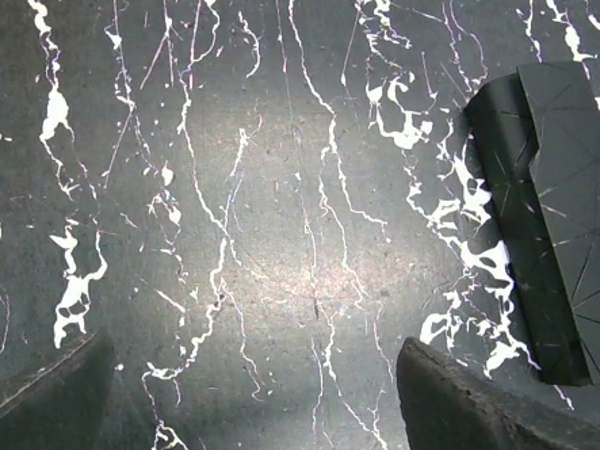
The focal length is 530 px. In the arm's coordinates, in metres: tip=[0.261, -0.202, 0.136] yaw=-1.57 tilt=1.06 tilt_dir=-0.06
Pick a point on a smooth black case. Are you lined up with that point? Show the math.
Smooth black case: pixel (595, 312)
Going straight down, the gripper lands at: (232, 363)
Offset right in the image ~ 0.167 m
Offset up in the image ~ 0.024 m
Image right, in the arm's axes = (cos(yaw), sin(yaw)) = (cos(-1.57), sin(-1.57)) = (0.001, -1.000)
Image up, in the arm's axes = (-sin(yaw), cos(yaw)) = (1.000, 0.001)
Move = offset right * image right + offset up * image up = 0.167 * (0.001, -1.000) + 0.024 * (1.000, 0.001) = (0.024, -0.167) m
Target = tip + move = (0.261, -0.202) + (0.024, -0.167) = (0.285, -0.369) m
Distance to move = sqrt(0.024**2 + (-0.167)**2) = 0.169 m
Lined up (within 0.02 m)? 0.169 >= 0.02, so no
